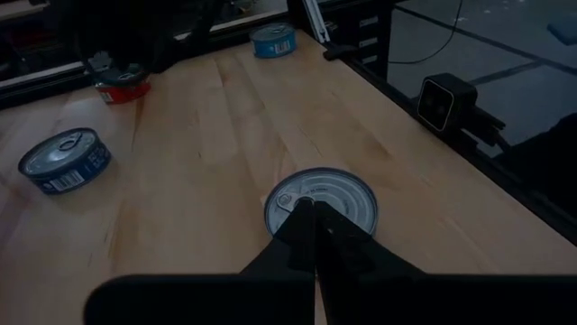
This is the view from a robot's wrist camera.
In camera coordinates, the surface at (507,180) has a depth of 25 cm.
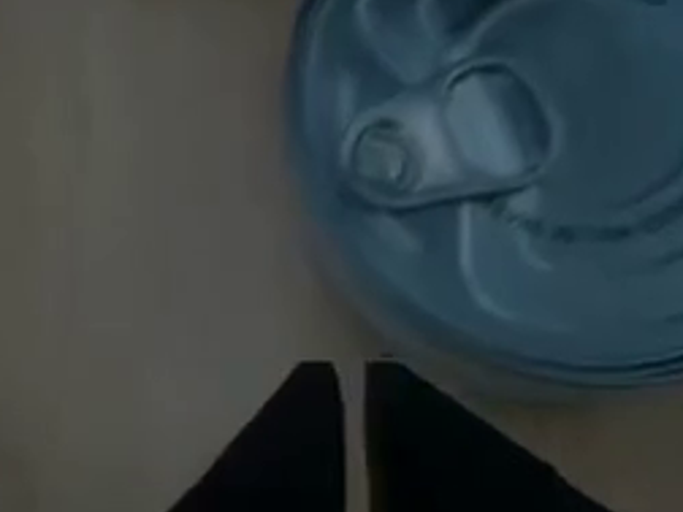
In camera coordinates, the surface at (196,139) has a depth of 15 cm.
